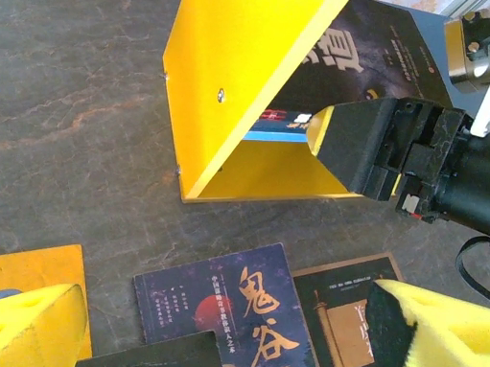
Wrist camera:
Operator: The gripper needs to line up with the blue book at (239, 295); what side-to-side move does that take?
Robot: Right by 0.015m.
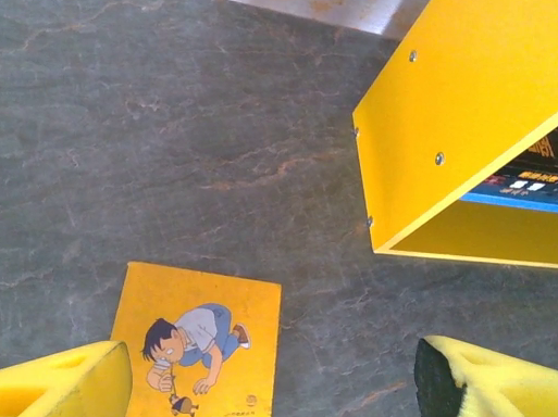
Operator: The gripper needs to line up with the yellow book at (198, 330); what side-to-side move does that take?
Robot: Left by 0.065m.
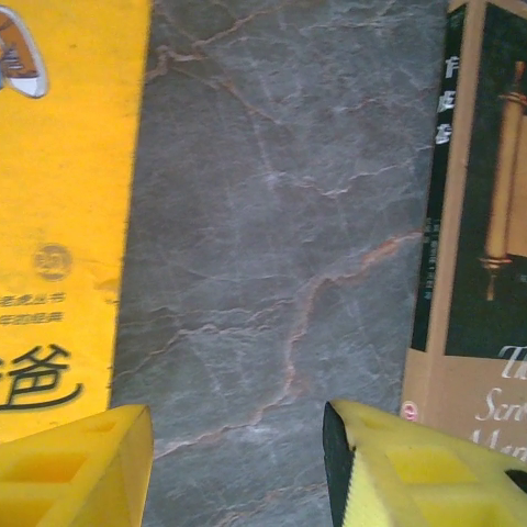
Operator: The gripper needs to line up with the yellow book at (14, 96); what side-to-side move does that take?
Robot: Left by 0.058m.
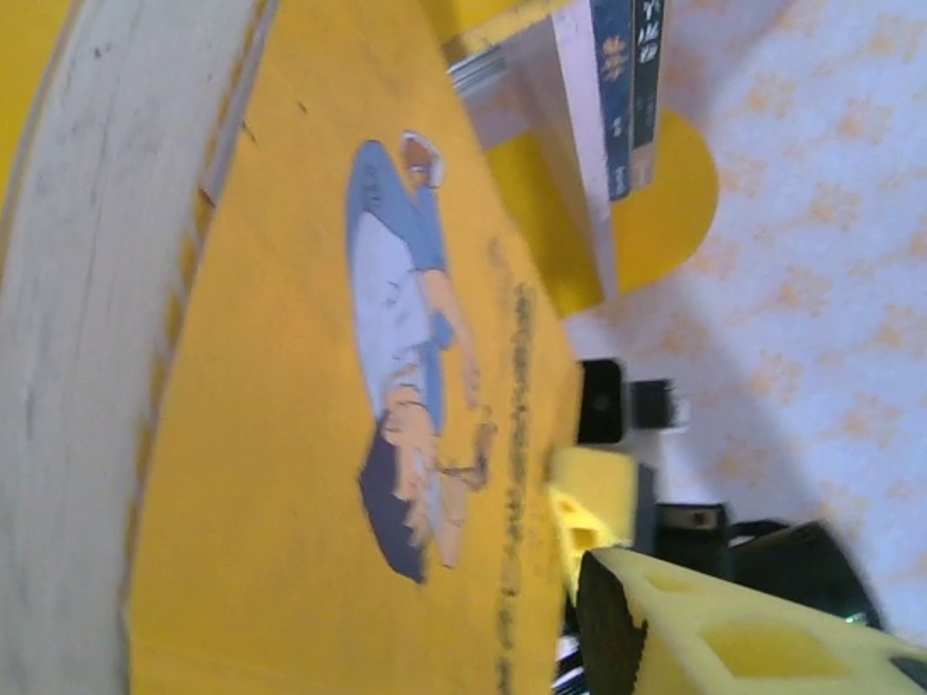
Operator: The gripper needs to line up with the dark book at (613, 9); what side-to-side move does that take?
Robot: Right by 0.070m.
